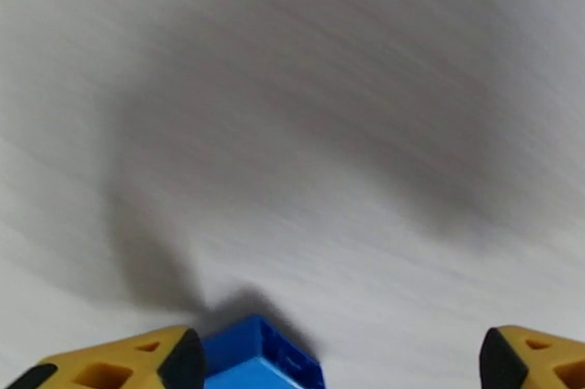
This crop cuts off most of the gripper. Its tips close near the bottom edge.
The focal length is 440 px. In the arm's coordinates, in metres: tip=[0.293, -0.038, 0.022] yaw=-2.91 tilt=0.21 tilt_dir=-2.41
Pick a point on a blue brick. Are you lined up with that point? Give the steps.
Blue brick: pixel (264, 383)
Going straight down, the gripper lands at: (323, 312)
Gap right in the image ≈ -0.017 m
Gap up in the image ≈ -0.008 m
Image right, in the arm's axes = (cos(yaw), sin(yaw)) = (cos(-2.91), sin(-2.91)) = (-0.973, -0.230)
Image up, in the arm's axes = (-sin(yaw), cos(yaw)) = (0.230, -0.973)
Move = gap right × image right + gap up × image up = -0.017 × (-0.973, -0.230) + (-0.008) × (0.230, -0.973) = (0.015, 0.012) m
New position = tip + move = (0.293, -0.038) + (0.015, 0.012) = (0.308, -0.026) m
Length of the move = √(0.015² + 0.012²) = 0.019 m
Lined up (within 0.02 m)? 0.019 < 0.02, so yes
